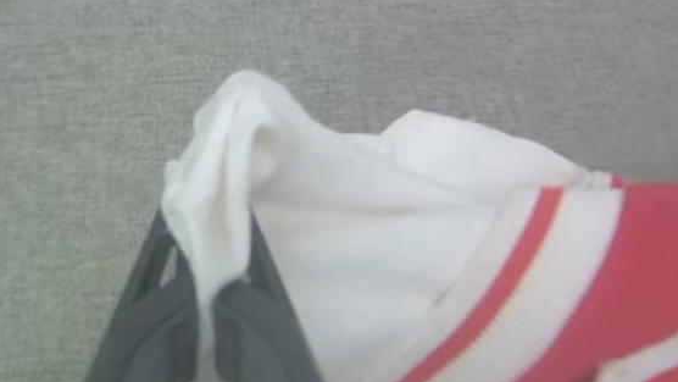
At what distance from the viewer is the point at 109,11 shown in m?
0.17

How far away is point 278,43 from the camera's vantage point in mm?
182

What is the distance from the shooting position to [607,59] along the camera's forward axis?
0.21m

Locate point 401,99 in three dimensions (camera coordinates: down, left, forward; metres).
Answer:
(-0.027, -0.018, 0.182)

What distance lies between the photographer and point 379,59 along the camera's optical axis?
7.37 inches

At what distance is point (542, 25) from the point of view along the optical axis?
206 millimetres

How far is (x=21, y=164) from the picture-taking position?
0.15m

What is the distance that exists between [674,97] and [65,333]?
0.19 meters

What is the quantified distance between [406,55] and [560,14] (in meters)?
0.06

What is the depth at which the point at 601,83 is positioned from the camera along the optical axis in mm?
201

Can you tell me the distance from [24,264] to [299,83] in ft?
0.30

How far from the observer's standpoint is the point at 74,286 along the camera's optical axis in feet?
0.46

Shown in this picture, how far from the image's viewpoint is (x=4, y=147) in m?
0.15

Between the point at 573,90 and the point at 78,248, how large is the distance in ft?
0.51

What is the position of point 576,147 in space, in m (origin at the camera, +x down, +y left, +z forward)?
(-0.013, -0.068, 0.188)

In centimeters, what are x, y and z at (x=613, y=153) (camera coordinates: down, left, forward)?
(-1.1, -8.0, 19.0)
